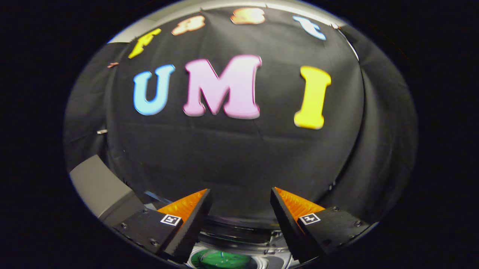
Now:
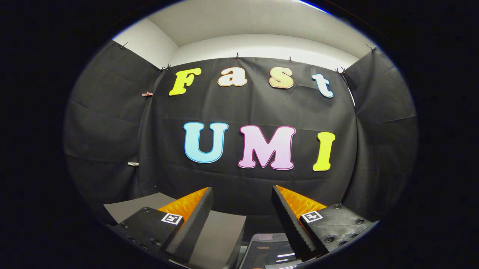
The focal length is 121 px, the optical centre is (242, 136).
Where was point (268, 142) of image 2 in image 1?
[219, 76]
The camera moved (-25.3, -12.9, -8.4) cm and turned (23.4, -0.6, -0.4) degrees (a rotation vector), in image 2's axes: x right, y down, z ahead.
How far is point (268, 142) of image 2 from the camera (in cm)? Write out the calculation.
In image 1: (219, 76)
Lens distortion: too large to triangulate
Depth by eye ≈ 66.7 cm
